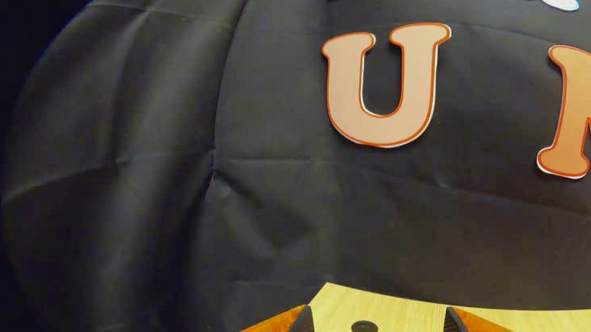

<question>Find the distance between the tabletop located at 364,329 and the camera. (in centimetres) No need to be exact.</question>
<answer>40 centimeters</answer>
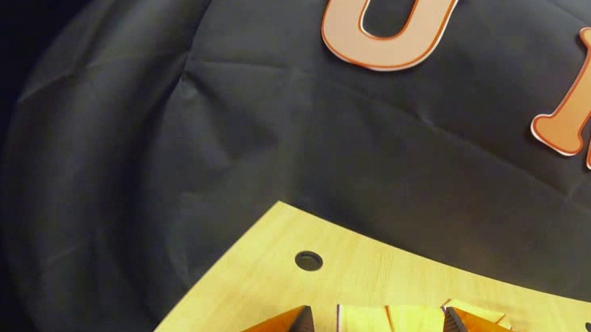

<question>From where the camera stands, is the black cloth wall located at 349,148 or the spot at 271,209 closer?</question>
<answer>the black cloth wall located at 349,148</answer>
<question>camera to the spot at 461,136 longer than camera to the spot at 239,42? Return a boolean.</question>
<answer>false</answer>
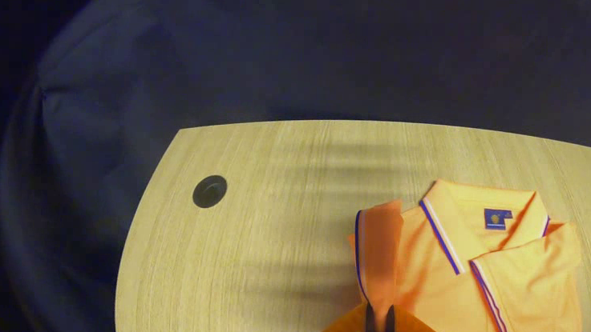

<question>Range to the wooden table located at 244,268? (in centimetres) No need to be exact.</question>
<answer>27 centimeters</answer>
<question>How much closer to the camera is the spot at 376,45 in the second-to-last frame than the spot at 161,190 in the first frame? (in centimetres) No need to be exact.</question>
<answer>8 centimeters</answer>
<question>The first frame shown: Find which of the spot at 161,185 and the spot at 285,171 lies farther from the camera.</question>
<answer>the spot at 285,171</answer>
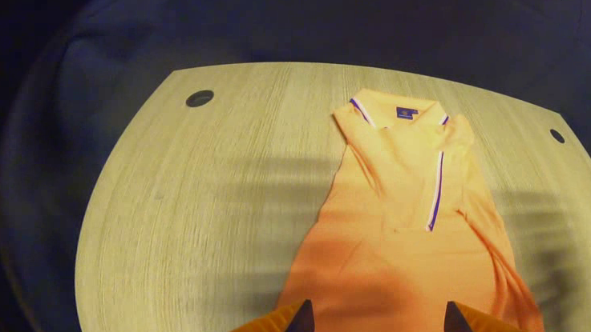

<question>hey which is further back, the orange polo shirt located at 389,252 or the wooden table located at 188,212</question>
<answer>the wooden table</answer>
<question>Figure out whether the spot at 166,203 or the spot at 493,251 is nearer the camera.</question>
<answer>the spot at 493,251</answer>
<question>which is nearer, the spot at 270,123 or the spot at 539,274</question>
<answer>the spot at 539,274</answer>
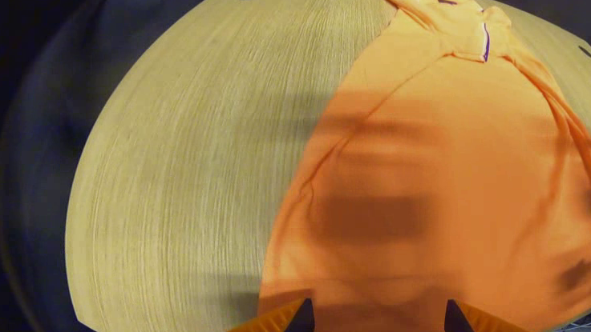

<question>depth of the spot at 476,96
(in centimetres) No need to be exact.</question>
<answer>22 centimeters</answer>
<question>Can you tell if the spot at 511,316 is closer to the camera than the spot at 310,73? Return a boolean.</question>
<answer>true</answer>
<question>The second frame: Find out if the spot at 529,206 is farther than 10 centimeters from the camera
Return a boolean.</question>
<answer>true</answer>
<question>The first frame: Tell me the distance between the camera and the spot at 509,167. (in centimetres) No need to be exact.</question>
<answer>36 centimeters</answer>
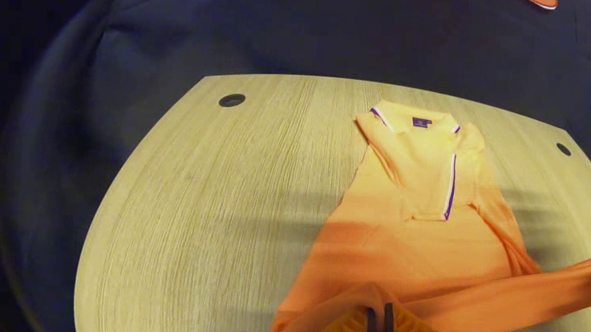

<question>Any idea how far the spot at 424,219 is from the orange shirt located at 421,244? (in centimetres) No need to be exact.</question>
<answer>4 centimeters</answer>
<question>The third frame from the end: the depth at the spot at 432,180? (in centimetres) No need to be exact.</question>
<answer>31 centimeters</answer>
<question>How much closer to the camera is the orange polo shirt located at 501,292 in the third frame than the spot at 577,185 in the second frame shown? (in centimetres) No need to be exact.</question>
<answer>11 centimeters</answer>
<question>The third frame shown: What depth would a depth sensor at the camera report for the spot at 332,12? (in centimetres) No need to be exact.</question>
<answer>25 centimeters</answer>
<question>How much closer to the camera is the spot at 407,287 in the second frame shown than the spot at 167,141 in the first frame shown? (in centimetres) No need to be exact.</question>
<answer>9 centimeters</answer>
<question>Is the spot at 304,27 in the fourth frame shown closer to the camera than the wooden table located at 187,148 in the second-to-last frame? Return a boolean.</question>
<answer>false</answer>
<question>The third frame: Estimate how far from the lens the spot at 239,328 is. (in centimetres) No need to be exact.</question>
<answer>22 centimeters</answer>
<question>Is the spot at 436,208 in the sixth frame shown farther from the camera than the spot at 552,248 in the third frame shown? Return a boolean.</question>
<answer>true</answer>
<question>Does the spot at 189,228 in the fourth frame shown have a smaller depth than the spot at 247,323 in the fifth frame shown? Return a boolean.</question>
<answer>false</answer>
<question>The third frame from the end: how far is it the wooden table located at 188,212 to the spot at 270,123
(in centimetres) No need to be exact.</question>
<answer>20 centimeters</answer>
